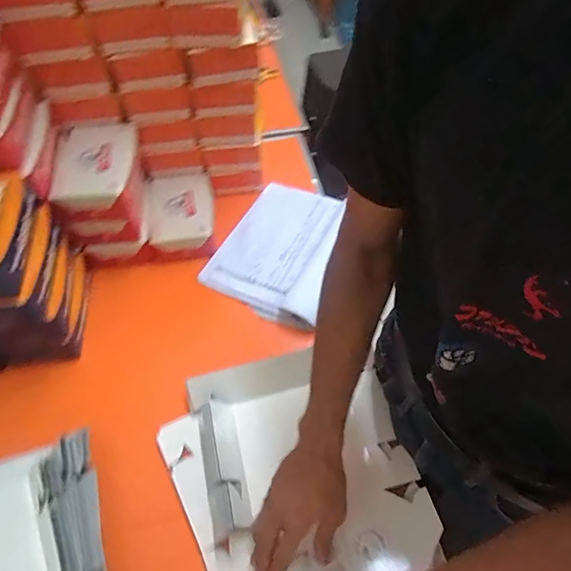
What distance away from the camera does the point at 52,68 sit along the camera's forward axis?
2.219 feet

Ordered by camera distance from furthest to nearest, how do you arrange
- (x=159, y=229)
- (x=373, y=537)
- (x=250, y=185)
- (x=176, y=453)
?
(x=250, y=185)
(x=159, y=229)
(x=176, y=453)
(x=373, y=537)

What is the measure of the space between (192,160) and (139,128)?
11.9cm

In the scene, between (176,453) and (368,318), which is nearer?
(368,318)

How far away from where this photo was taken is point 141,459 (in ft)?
3.09

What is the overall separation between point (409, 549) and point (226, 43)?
30.37 inches

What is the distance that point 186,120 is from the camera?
0.78 meters

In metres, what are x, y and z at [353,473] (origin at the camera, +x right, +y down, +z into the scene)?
(0.093, 0.259, 0.572)

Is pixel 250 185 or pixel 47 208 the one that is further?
pixel 250 185

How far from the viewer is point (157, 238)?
0.78 meters

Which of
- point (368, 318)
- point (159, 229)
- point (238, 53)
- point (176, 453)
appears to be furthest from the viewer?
point (159, 229)

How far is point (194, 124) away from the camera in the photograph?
31.19 inches

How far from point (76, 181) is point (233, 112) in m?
0.31

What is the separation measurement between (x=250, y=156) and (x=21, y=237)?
1.513 ft

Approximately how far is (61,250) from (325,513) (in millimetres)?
532

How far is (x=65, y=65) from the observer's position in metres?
0.68

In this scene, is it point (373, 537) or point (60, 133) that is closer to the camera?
point (373, 537)

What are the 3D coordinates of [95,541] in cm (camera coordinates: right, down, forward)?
(-23.1, 31.2, 50.7)

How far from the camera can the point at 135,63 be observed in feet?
2.31

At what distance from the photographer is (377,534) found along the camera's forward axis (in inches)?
20.54

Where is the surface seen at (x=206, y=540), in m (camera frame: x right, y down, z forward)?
(-0.101, 0.329, 0.537)

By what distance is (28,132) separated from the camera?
0.65 m

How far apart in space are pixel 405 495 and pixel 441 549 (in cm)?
7.0
